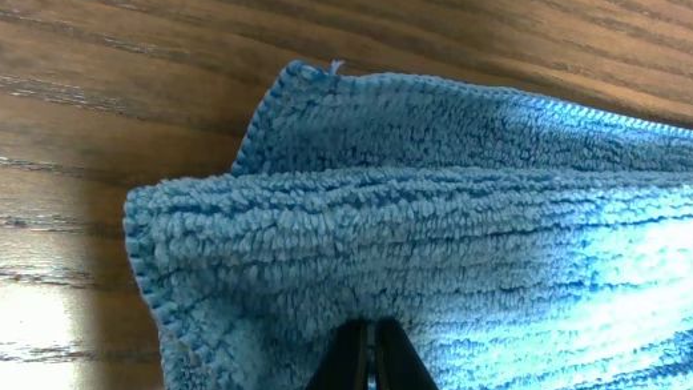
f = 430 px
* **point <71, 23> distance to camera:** 7.5 cm
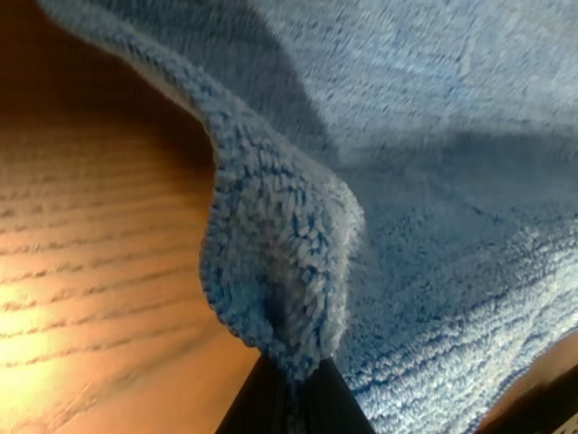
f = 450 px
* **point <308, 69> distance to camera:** 14.0 cm
